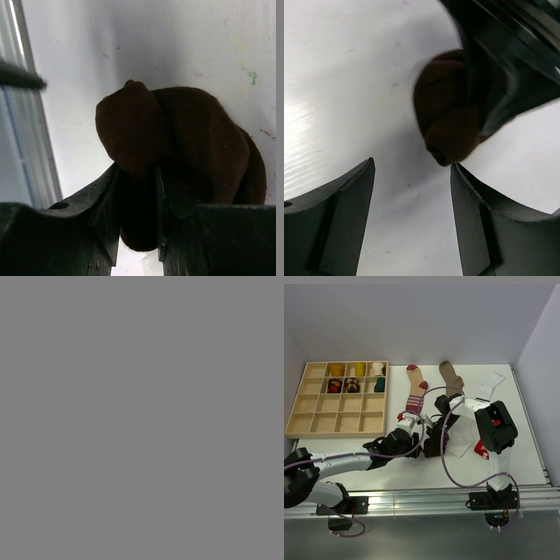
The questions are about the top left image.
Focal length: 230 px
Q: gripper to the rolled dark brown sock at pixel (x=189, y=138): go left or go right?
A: right
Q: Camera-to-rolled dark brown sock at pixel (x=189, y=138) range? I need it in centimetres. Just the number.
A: 12
